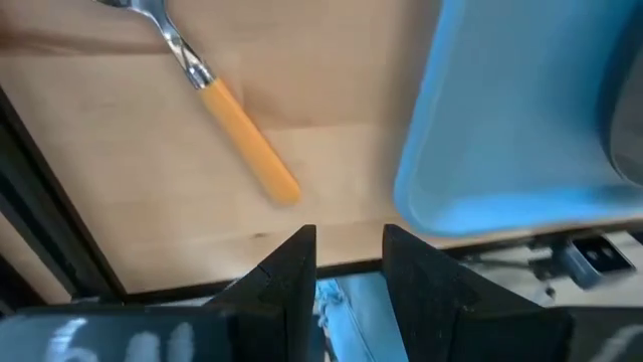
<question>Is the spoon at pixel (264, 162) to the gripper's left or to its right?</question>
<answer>left</answer>
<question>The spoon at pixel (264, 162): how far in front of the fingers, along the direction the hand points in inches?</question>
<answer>3.4 in</answer>
